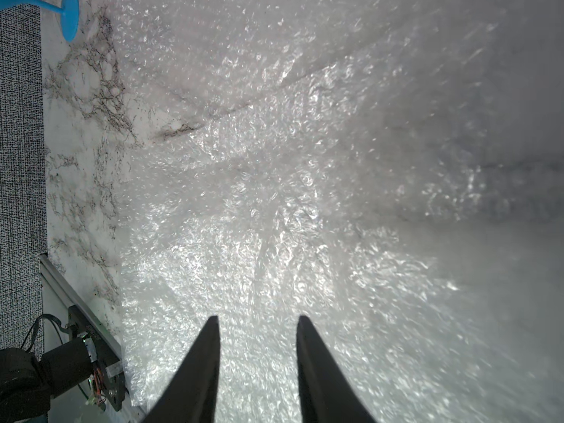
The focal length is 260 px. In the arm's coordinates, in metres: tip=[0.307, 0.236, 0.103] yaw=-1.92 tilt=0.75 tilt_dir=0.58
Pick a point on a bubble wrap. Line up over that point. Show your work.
Bubble wrap: pixel (345, 198)
Going straight down, the gripper lands at: (344, 265)
Gap right in the image ≈ 0.001 m
Gap up in the image ≈ 0.042 m
Image right, in the arm's axes = (cos(yaw), sin(yaw)) = (cos(-1.92), sin(-1.92)) = (-0.342, -0.940)
Image up, in the arm's axes = (-sin(yaw), cos(yaw)) = (0.940, -0.342)
Move = gap right × image right + gap up × image up = 0.001 × (-0.342, -0.940) + 0.042 × (0.940, -0.342) = (0.039, -0.015) m
New position = tip + move = (0.307, 0.236) + (0.039, -0.015) = (0.346, 0.221) m
Length of the move = √(0.039² + (-0.015)²) = 0.042 m
Lined up to begin with (within 0.02 m)? 0.042 ≥ 0.02, so no
